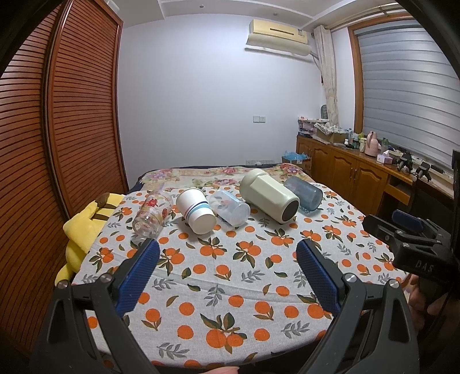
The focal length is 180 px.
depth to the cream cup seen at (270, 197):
0.37 meters
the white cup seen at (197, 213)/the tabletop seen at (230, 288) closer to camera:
The tabletop
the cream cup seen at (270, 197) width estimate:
0.08 meters
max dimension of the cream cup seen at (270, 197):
0.15 meters
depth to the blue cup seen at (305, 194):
0.42 meters
